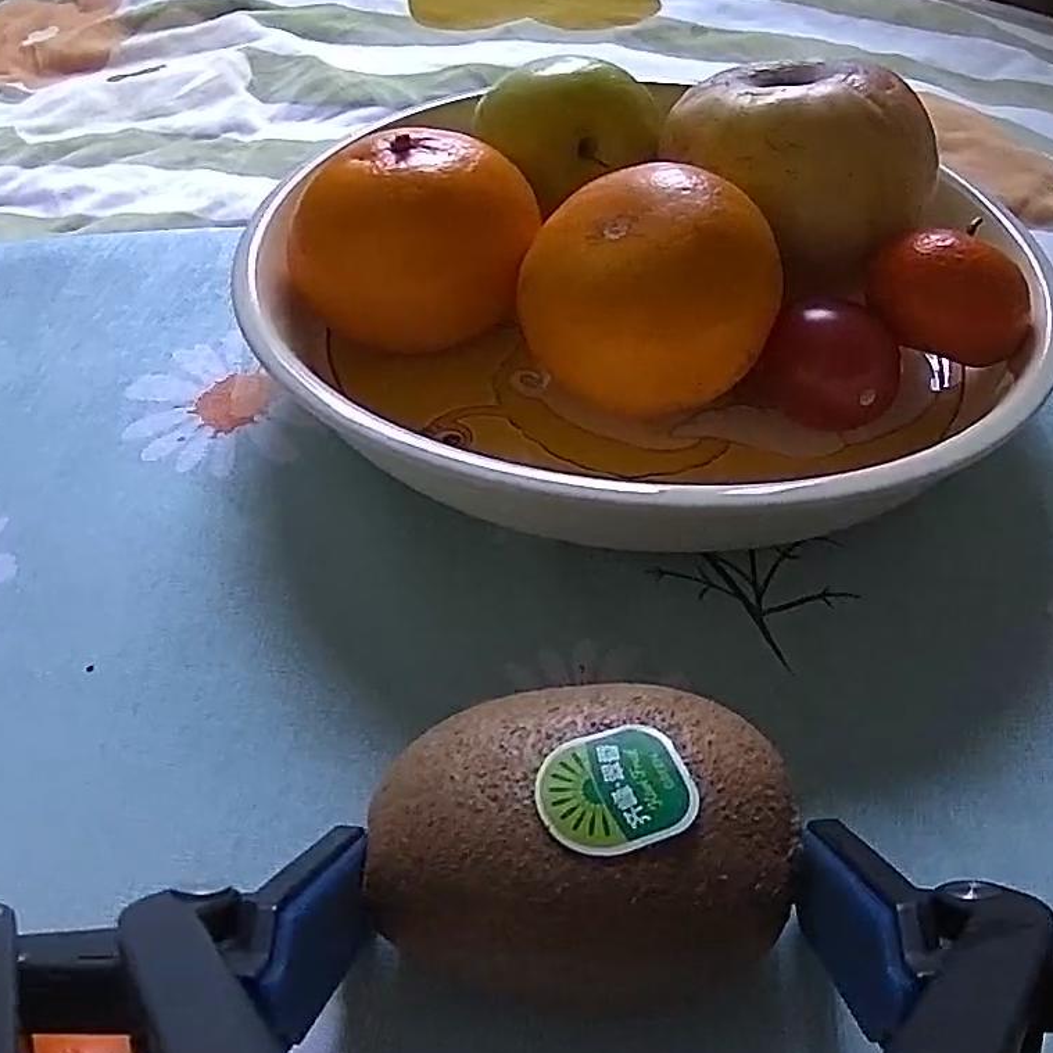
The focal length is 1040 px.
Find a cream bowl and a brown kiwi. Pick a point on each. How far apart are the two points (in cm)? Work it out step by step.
Cream bowl: at (742, 502), depth ≈ 17.4 cm
Brown kiwi: at (581, 844), depth ≈ 12.7 cm
Offset across the image ≈ 5.5 cm
Depth offset = 17.4 − 12.7 = 4.7 cm
Straight-line distance = √(offset across the image² + depth offset²) = √(5.5² + 4.7²) = 7.2 cm
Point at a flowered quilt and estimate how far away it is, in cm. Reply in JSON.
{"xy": [50, 68], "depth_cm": 90.7}
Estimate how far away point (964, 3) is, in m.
1.08
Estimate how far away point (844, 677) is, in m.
0.20
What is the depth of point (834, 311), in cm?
21.9
